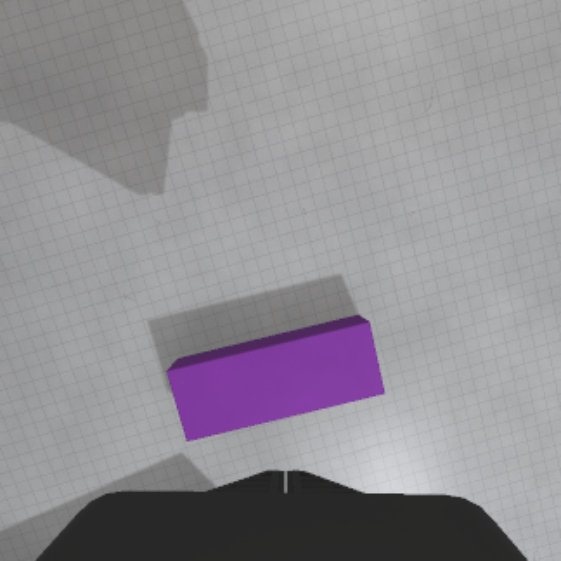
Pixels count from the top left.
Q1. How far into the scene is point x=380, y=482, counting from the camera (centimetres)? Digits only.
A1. 31.6

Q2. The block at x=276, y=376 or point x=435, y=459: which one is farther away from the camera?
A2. point x=435, y=459

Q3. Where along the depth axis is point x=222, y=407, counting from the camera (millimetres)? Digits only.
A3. 275

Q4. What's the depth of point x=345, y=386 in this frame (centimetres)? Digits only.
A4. 27.6

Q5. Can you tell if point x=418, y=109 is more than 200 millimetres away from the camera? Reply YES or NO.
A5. YES

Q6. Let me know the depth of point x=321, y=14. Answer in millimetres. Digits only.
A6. 304

